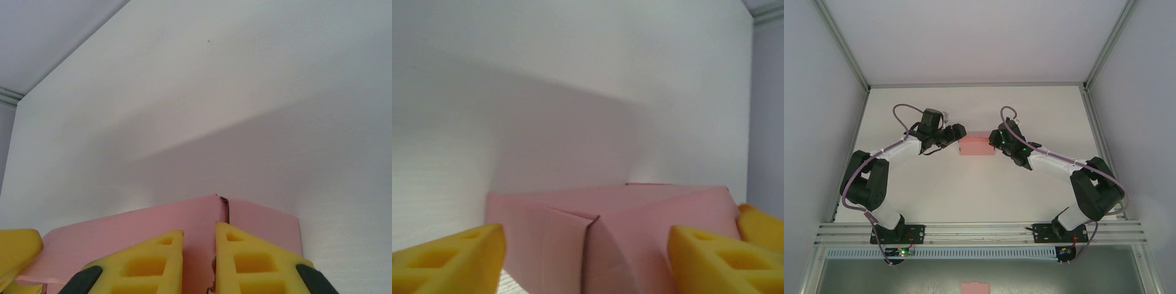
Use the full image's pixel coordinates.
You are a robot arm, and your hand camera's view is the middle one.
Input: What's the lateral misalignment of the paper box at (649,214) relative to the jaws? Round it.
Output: 0.03 m right
